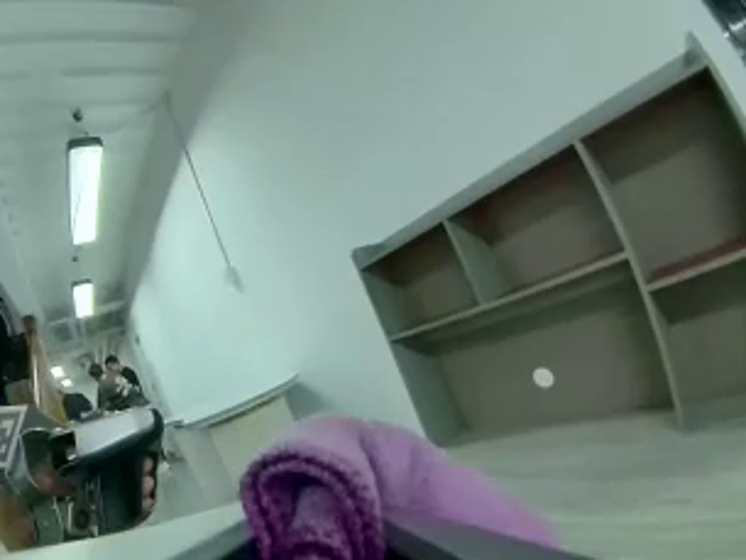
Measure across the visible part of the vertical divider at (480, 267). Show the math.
Real size ≈ 18.5 cm
Endpoints: (458, 223), (495, 298)
Apparent size = √((495 − 458)² + (298 − 223)²) = 84 px
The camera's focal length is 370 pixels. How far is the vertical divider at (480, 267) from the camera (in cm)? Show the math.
Distance = focal length × real size / apparent size = 370 × 18.5 / 84 = 81.5 cm
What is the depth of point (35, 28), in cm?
115.3
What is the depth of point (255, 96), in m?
1.357
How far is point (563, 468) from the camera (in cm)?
60.0
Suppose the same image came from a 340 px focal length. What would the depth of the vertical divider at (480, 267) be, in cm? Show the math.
Distance = focal length × real size / apparent size = 340 × 18.5 / 84 = 74.9 cm
